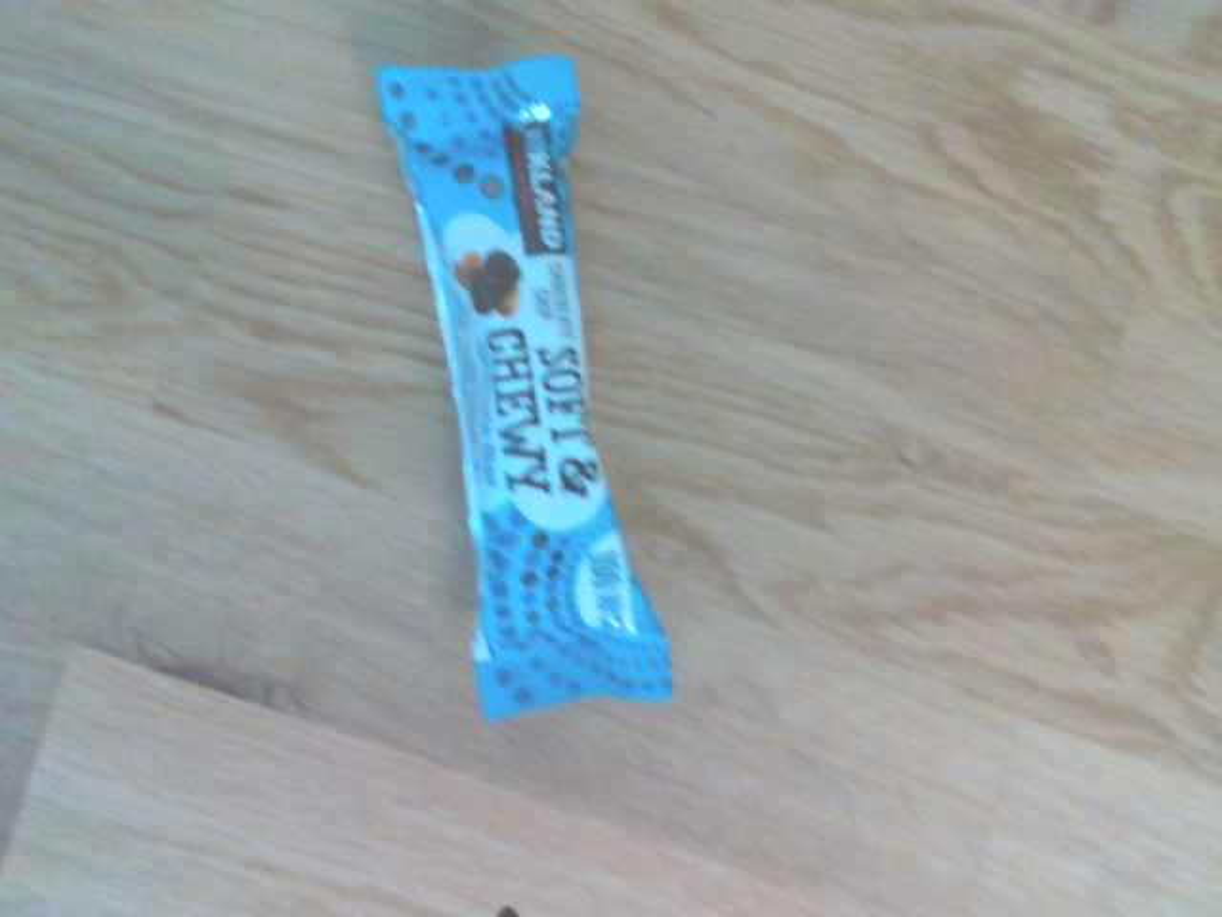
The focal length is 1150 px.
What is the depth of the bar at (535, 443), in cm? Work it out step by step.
Actual span ≈ 13.2 cm
Edge pixels: (475, 71), (577, 695)
Apparent span = √((577 − 475)² + (695 − 71)²) = 632 px
Distance = focal length × actual span / apparent span = 1150 × 13.2 / 632 = 24.0 cm
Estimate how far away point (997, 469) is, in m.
0.27
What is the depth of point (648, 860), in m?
0.26
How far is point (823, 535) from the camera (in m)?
0.26
